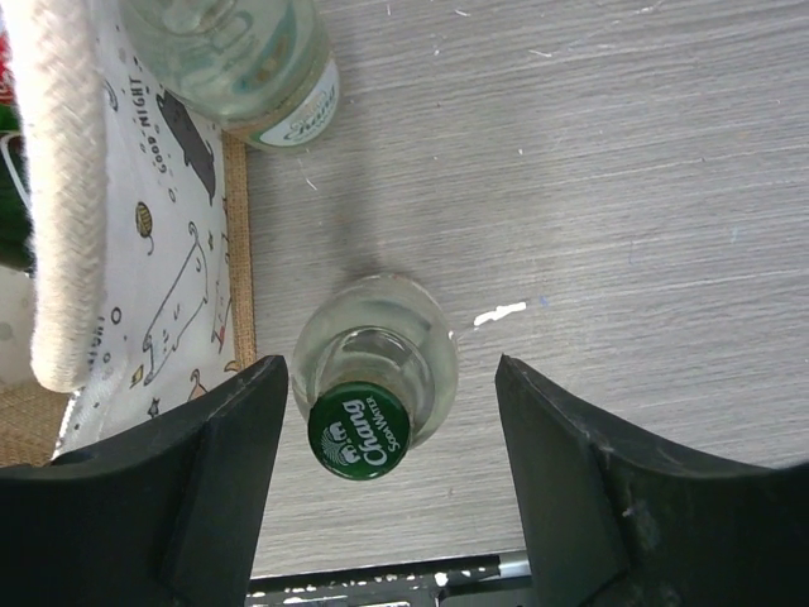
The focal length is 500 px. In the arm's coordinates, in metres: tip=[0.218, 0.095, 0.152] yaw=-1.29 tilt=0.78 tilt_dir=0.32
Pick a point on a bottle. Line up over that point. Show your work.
Bottle: pixel (374, 359)
Spot straight below the gripper: (390, 368)
Gap right in the image: about -0.004 m
Gap up in the image: about 0.004 m
Image right, in the arm's axes = (cos(yaw), sin(yaw)) = (cos(-1.29), sin(-1.29)) = (0.277, -0.961)
Image up, in the arm's axes = (-sin(yaw), cos(yaw)) = (0.961, 0.277)
Move = gap right * image right + gap up * image up = -0.004 * (0.277, -0.961) + 0.004 * (0.961, 0.277) = (0.003, 0.005) m
Goal = tip + move = (0.218, 0.095) + (0.003, 0.005) = (0.221, 0.100) m
Length of the move = sqrt(0.003^2 + 0.005^2) = 0.006 m
Lined up before the move (within 0.02 m)? 0.006 < 0.02, so yes
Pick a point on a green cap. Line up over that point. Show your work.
Green cap: pixel (358, 420)
Spot straight below the gripper: (390, 368)
Gap right in the image: about -0.006 m
Gap up in the image: about -0.008 m
Image right, in the arm's axes = (cos(yaw), sin(yaw)) = (cos(-1.29), sin(-1.29)) = (0.277, -0.961)
Image up, in the arm's axes = (-sin(yaw), cos(yaw)) = (0.961, 0.277)
Move = gap right * image right + gap up * image up = -0.006 * (0.277, -0.961) + (-0.008) * (0.961, 0.277) = (-0.009, 0.004) m
Goal = tip + move = (0.218, 0.095) + (-0.009, 0.004) = (0.209, 0.099) m
Length of the move = sqrt((-0.009)^2 + 0.004^2) = 0.010 m
Lined up before the move (within 0.02 m)? 0.010 < 0.02, so yes
